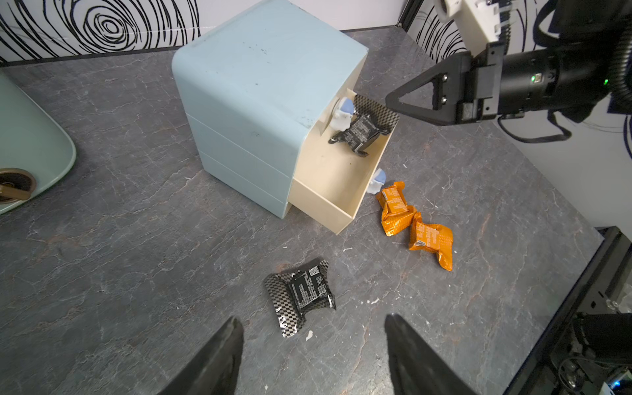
<question>Does the extended centerline of the gripper come within 1 centimeter of the drawer near (332, 174)? (yes/no)</question>
<answer>No.</answer>
<question>On which side, left or right, of the fingers is the black checkered cookie packet near (290, 317)?</question>
<answer>Left.</answer>
<question>Forward gap along the gripper's axis between gripper tips and the black checkered cookie packet near (290, 317), in cm?</question>
<answer>10.8 centimeters.</answer>
